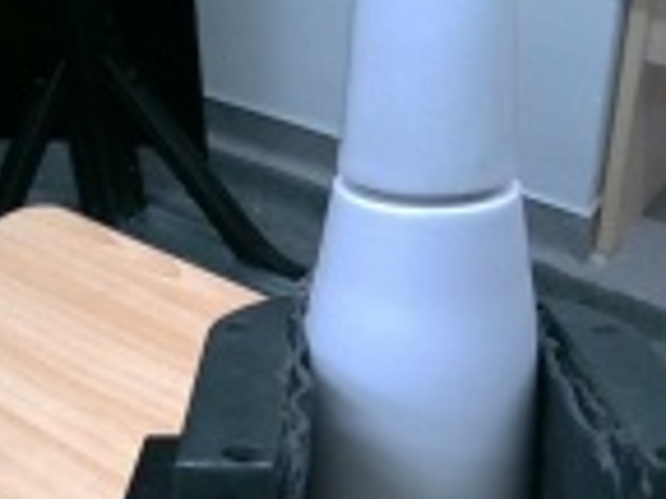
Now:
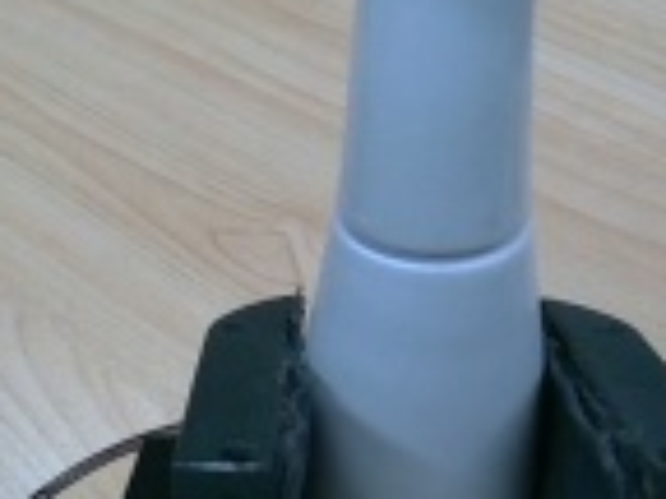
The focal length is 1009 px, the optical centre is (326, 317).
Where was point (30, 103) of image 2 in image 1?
out of view
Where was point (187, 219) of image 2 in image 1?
out of view
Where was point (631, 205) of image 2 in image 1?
out of view
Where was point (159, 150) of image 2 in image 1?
out of view
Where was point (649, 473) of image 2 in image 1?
on the gripper
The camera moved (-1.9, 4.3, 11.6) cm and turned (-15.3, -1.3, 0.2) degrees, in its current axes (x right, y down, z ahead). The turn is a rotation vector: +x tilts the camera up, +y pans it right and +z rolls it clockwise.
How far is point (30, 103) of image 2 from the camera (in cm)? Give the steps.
Same point in image 1: out of view, so can't triangulate
Depth by eye ≈ 30.9 cm
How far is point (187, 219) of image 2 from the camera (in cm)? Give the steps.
Same point in image 1: out of view, so can't triangulate
Depth by eye ≈ 27.8 cm
